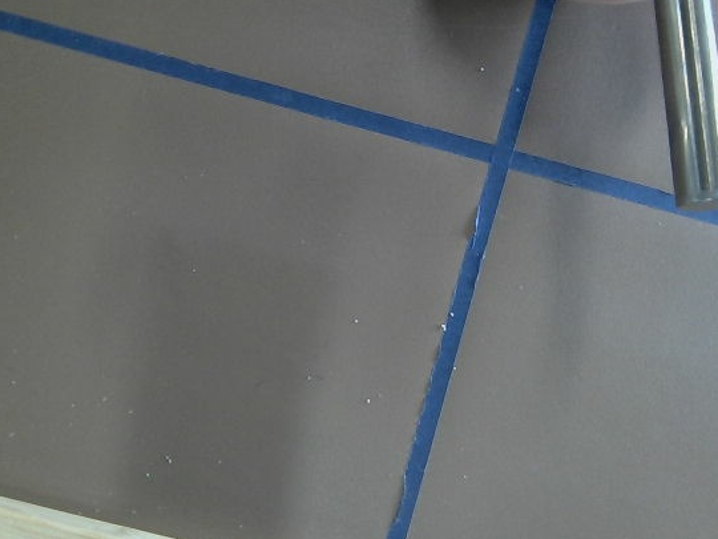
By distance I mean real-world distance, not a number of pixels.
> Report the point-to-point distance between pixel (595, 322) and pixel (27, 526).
31.5 cm
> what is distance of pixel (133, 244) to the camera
33.0 cm
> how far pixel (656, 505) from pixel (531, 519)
6.8 cm
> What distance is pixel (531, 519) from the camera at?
33.2 cm
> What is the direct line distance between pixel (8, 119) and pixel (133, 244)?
9.4 cm
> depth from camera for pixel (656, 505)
33.1 cm
